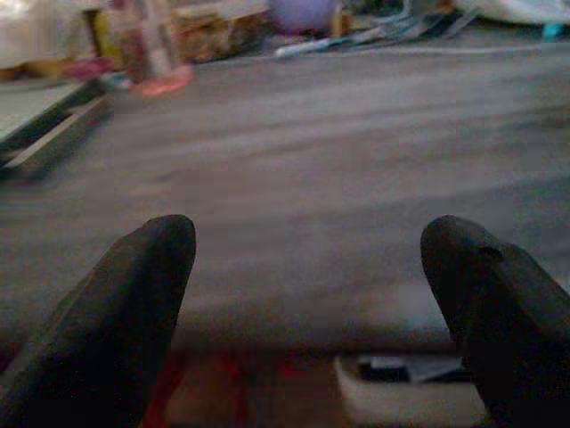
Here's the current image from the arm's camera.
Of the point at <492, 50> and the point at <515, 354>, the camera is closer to the point at <515, 354>.
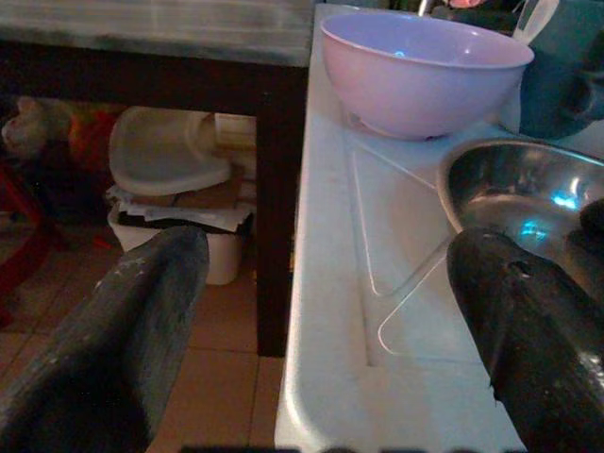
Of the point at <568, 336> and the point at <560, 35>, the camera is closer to the point at <568, 336>.
